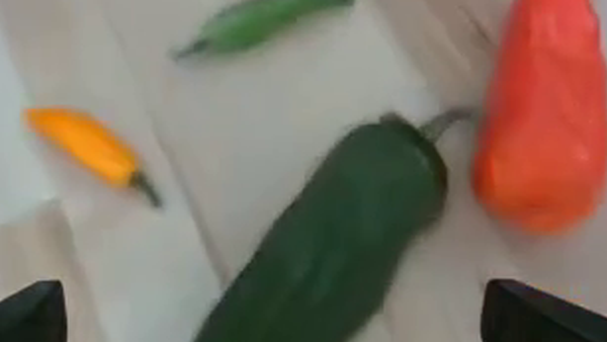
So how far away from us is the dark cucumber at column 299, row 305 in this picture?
Maybe 18.3 centimetres.

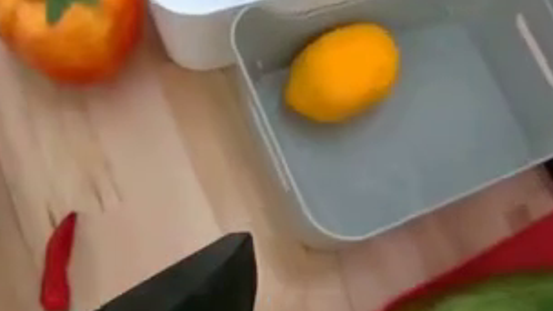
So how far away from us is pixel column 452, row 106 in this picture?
Maybe 40.3 centimetres.

